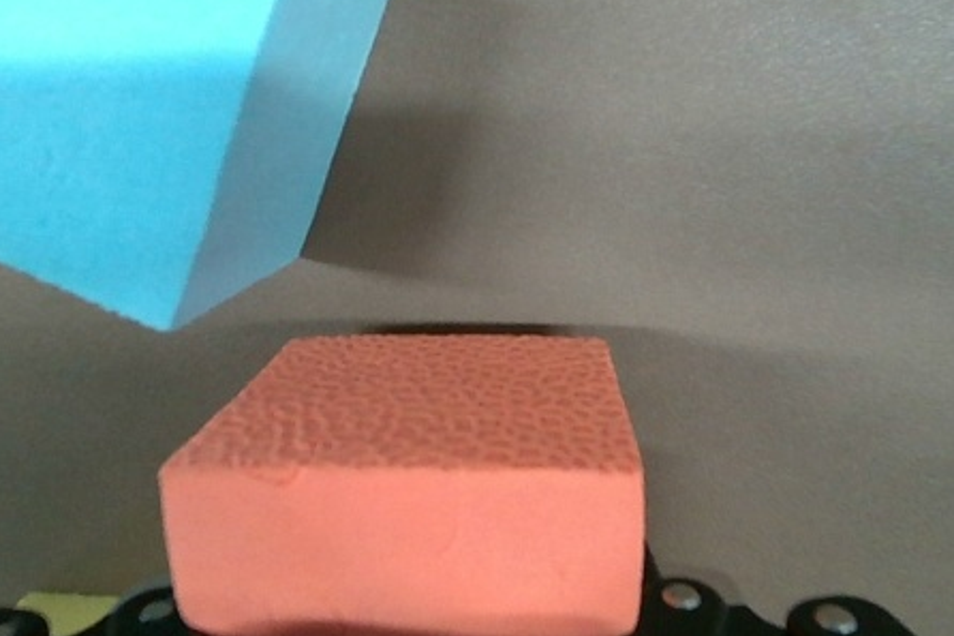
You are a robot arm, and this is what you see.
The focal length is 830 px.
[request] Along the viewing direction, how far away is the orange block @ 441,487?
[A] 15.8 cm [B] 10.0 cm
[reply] B
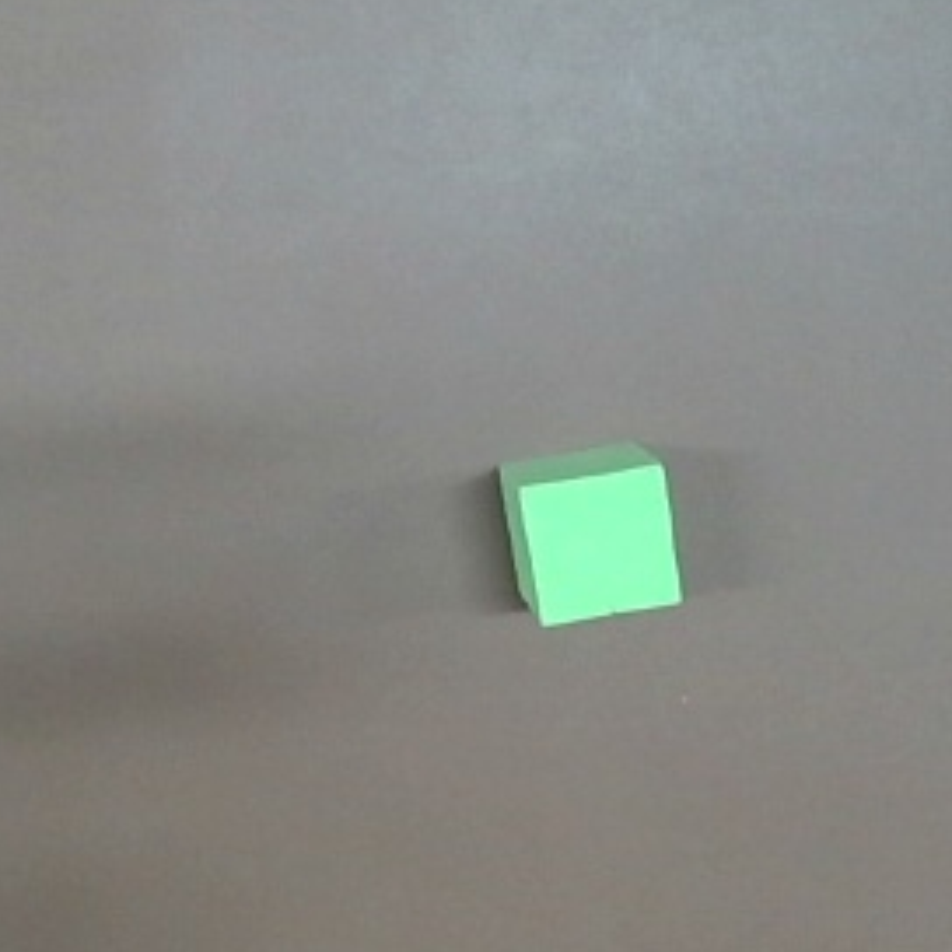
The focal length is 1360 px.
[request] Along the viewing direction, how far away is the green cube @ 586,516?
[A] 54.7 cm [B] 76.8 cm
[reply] A
